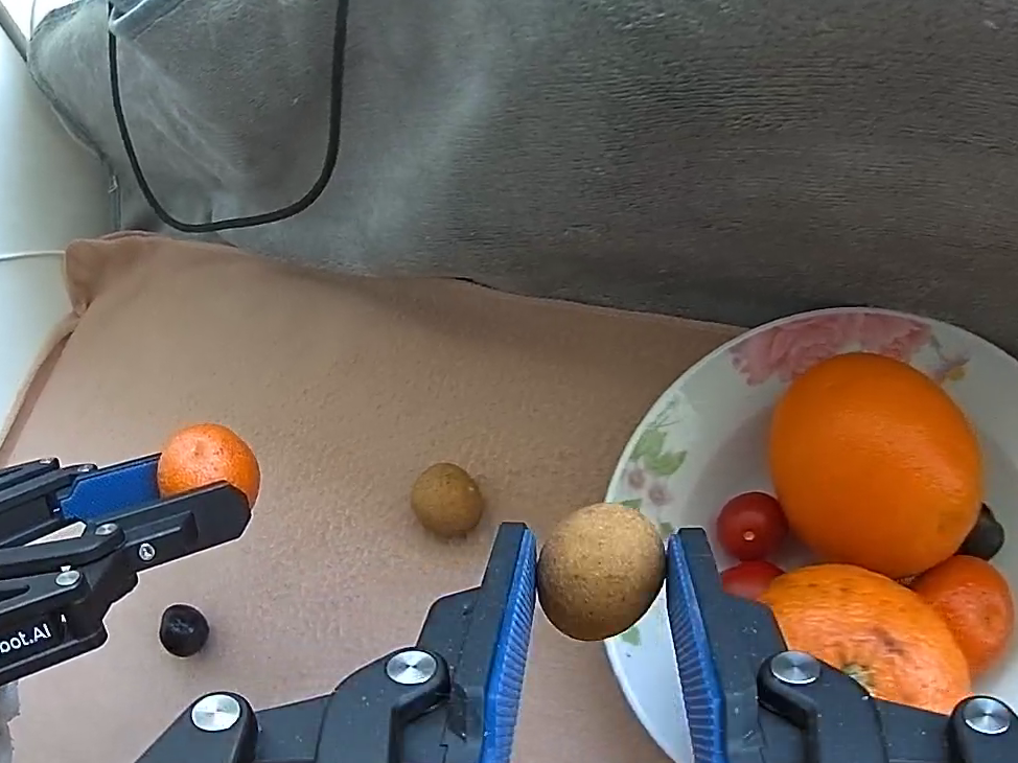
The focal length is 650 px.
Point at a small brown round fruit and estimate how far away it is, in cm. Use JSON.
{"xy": [601, 572], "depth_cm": 10.9}
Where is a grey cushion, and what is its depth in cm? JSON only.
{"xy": [747, 89], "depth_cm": 14.4}
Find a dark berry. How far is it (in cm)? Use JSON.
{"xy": [183, 627], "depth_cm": 22.8}
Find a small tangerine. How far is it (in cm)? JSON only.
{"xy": [972, 611], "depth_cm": 15.6}
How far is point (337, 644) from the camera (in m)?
0.229
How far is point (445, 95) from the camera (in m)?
0.189
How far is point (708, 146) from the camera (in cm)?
16.5
